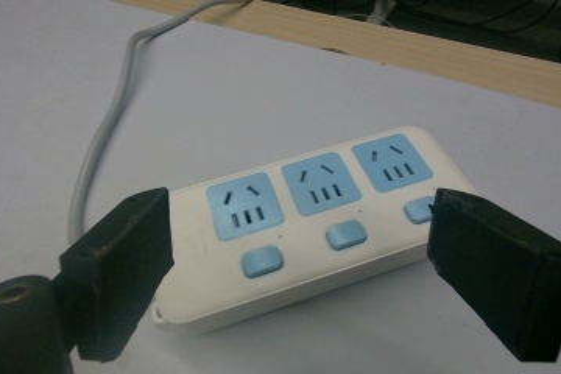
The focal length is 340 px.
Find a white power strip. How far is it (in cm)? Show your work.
Pixel: (293, 228)
Endpoints: (283, 161), (325, 290)
Apparent span = sqrt((325 - 283)^2 + (290 - 161)^2) = 136 px
Physical span: about 7.1 cm
Distance = focal length * physical span / apparent span = 340 * 7.1 / 136 = 17.8 cm
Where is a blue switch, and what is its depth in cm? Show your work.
Pixel: (346, 234)
Endpoints: (327, 241), (364, 228)
Apparent span = sqrt((364 - 327)^2 + (241 - 228)^2) = 39 px
Physical span: about 1.9 cm
Distance = focal length * physical span / apparent span = 340 * 1.9 / 39 = 16.6 cm
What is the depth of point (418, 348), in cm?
15.8
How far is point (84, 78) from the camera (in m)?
0.30
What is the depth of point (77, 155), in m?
0.24
